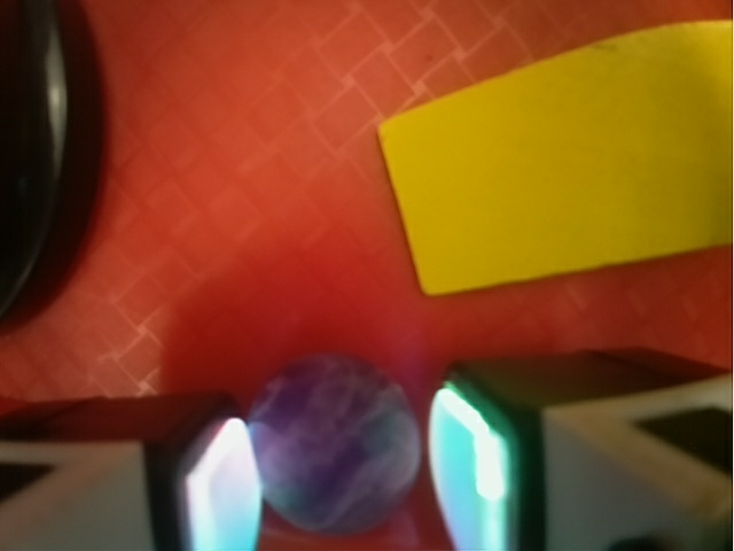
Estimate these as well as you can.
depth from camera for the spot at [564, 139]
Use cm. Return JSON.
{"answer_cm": 6.2}

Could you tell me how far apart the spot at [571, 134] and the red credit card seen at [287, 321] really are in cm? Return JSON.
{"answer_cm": null}

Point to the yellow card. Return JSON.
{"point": [563, 161]}

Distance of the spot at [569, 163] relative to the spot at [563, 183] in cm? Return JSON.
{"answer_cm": 0.3}

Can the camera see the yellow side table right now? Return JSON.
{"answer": false}

